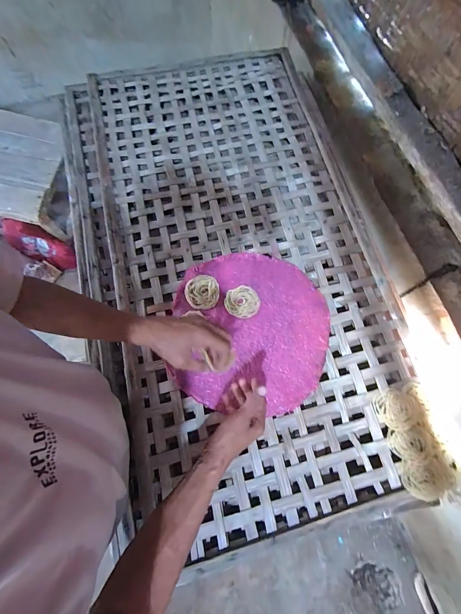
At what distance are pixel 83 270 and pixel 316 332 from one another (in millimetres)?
528

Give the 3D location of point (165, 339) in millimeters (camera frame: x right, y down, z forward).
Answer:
(-92, 47, 425)

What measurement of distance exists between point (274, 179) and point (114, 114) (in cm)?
45.5

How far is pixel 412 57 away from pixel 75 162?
2.878 ft

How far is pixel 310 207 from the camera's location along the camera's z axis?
2.398ft

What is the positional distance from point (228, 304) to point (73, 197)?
47.2 cm

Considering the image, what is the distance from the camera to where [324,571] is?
3.699 ft

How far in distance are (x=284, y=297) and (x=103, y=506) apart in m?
0.484

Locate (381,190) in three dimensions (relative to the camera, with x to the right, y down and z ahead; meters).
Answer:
(0.419, -0.321, 0.826)

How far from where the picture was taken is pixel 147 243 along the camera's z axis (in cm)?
68.2

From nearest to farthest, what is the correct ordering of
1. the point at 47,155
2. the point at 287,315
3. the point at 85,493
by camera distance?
1. the point at 85,493
2. the point at 287,315
3. the point at 47,155

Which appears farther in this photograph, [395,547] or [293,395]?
[395,547]

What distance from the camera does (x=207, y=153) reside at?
779 mm

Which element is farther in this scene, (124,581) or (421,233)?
(421,233)

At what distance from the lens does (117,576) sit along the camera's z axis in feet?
1.212

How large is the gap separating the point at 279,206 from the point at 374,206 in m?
0.298

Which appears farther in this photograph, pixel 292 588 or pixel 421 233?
pixel 292 588

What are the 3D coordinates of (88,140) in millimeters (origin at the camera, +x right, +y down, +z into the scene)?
(-368, -434, 776)

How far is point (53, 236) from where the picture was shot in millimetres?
1372

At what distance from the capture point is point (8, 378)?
247mm

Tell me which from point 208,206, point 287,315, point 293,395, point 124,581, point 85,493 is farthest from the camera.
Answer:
point 208,206

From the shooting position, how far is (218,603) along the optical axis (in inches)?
41.61

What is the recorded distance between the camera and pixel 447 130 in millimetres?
719
